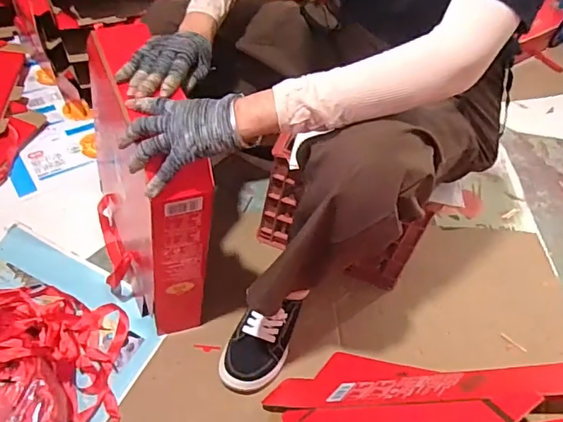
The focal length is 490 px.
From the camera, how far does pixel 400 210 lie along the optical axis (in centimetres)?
57.8

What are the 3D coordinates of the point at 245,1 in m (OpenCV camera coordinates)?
(-0.100, -0.556, 1.332)

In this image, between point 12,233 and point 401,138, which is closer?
point 401,138

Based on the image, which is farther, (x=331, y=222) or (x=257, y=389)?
(x=257, y=389)

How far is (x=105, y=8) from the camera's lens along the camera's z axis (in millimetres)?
1068

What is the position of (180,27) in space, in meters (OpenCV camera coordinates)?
(-0.154, -0.275, 0.741)

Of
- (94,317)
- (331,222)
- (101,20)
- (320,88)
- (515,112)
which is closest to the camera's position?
(320,88)

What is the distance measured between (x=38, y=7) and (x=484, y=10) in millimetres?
981

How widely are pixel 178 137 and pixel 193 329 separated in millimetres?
446

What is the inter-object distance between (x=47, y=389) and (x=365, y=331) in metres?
0.573

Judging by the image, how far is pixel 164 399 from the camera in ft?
2.637

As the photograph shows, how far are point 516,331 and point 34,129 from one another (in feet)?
3.749

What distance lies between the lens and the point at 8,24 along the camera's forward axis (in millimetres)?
1343

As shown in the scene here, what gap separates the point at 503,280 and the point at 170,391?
709 millimetres

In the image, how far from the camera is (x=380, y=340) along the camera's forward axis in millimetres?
947

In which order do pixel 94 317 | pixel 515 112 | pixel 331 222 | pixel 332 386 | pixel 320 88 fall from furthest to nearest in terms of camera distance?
pixel 515 112
pixel 94 317
pixel 332 386
pixel 331 222
pixel 320 88

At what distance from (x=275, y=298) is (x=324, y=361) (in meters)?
0.259

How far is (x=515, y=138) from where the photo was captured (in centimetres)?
140.7

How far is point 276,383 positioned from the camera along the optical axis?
855 mm

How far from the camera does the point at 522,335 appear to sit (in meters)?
0.987

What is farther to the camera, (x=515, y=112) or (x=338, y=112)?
(x=515, y=112)

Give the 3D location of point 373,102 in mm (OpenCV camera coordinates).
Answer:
(95, -114, 535)

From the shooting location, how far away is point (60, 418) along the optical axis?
71.2 cm
